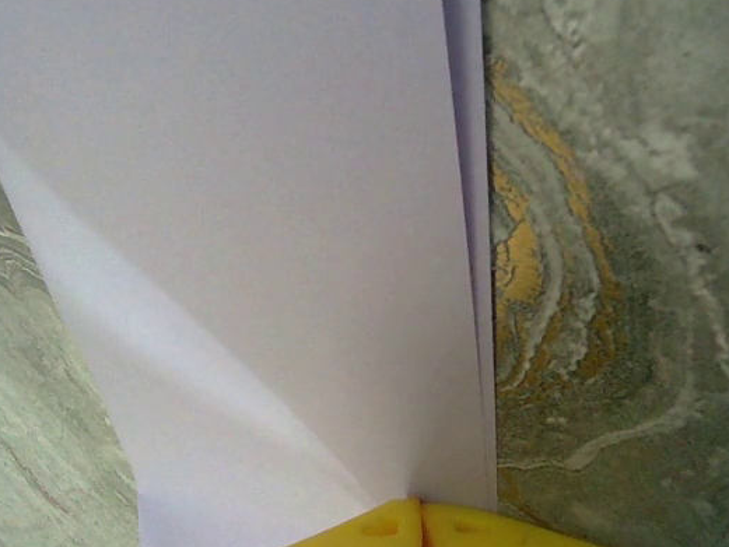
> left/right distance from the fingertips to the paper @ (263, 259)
About 1.0 in left.
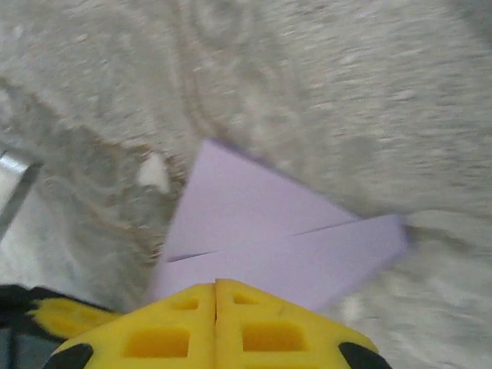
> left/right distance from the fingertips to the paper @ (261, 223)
About 0.7 in right.
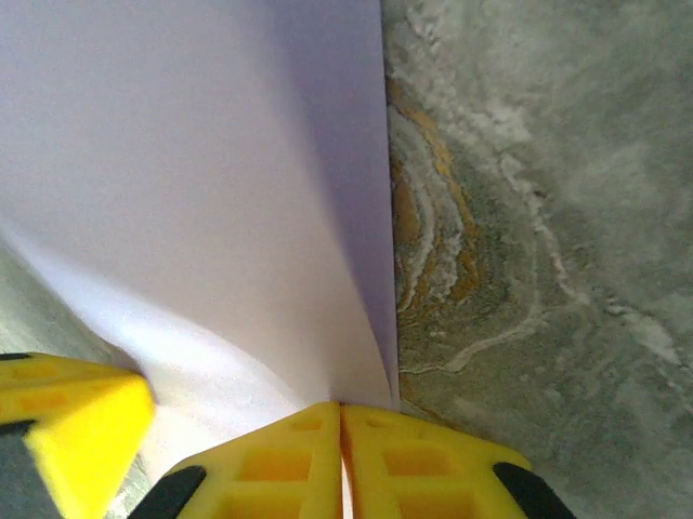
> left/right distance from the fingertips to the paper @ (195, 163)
About 1.1 in left.
